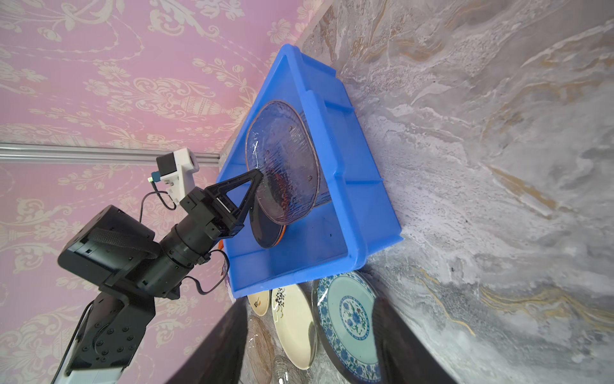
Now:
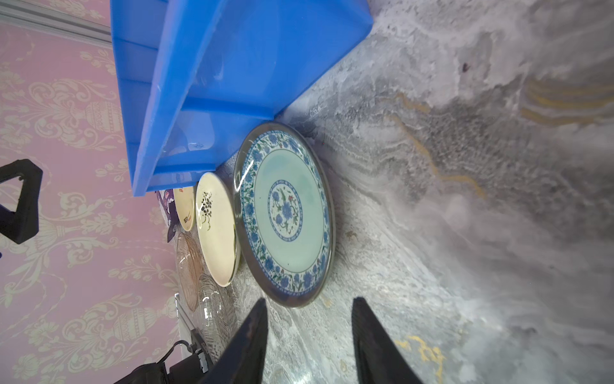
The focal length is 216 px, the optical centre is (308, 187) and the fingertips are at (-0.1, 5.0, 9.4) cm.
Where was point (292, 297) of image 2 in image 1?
[368, 383]
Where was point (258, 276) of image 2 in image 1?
[337, 363]
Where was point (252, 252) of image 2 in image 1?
[329, 344]
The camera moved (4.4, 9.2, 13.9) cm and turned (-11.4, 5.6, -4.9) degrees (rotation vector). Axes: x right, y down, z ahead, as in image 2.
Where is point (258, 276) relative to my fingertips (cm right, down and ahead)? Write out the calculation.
Same point in image 1: (337, 363)
Lens distortion: small
Corrected for the turn = (337, 363) rotated by (11.4, -5.6, 4.9) degrees = (302, 301)
Parallax in x = 302 - 258 = 44 px
Pixels from centre = 302 - 308 = -6 px
Depth = (focal length · move right - pixels from centre · move ahead) / parallax = (216 · 4.4 - (-6) · 13.9) / 44 = (950.4 - (-83.4)) / 44 = 1033.8 / 44 = 23.5 cm
Right of the camera ≈ -5.4 cm
Down from the camera ≈ 9.0 cm
Offset = (right, down, depth) - fingertips = (-5.4, 9.0, 23.5) - (-0.1, 5.0, 9.4) = (-5.3, 4.0, 14.1) cm
Is that point where the fingertips would close? no
